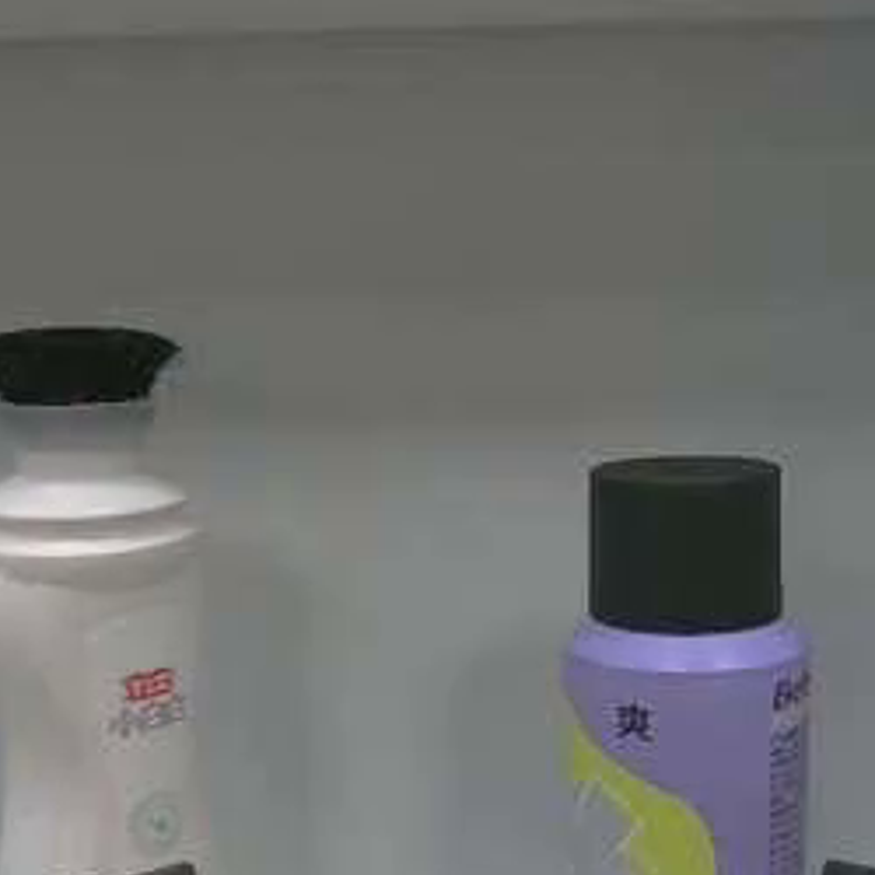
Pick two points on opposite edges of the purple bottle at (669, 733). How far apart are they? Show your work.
Physical size ~ 4.1 cm
Opposite edges: (572, 733), (806, 733)
Size in pixels = 806 - 572 = 234 px
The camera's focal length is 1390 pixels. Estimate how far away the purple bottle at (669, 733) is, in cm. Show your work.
Depth = focal length * physical size / size in pixels = 1390 * 4.1 / 234 = 24.4 cm
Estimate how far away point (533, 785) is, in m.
0.323
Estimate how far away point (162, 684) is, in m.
0.246
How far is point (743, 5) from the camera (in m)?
0.266
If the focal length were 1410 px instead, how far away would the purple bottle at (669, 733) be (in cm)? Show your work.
Depth = focal length * physical size / size in pixels = 1410 * 4.1 / 234 = 24.7 cm
